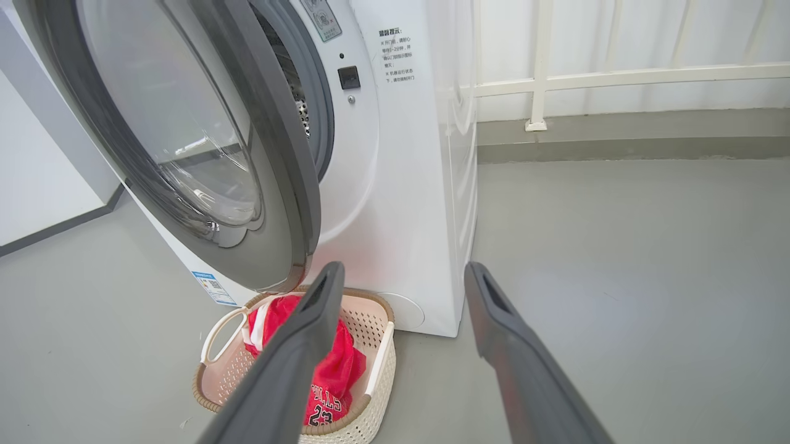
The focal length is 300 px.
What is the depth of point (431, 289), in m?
0.508
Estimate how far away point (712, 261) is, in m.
0.637
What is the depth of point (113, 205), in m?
1.561
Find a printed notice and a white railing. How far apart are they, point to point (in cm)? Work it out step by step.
Printed notice: at (396, 42), depth ~ 29.3 cm
White railing: at (574, 82), depth ~ 110.6 cm
Gap in the image plane ~ 79.6 cm
Depth gap = 110.6 - 29.3 = 81.3 cm
Distance = sqrt(gap in the image plane**2 + depth gap**2) = sqrt(79.6**2 + 81.3**2) = 113.8 cm
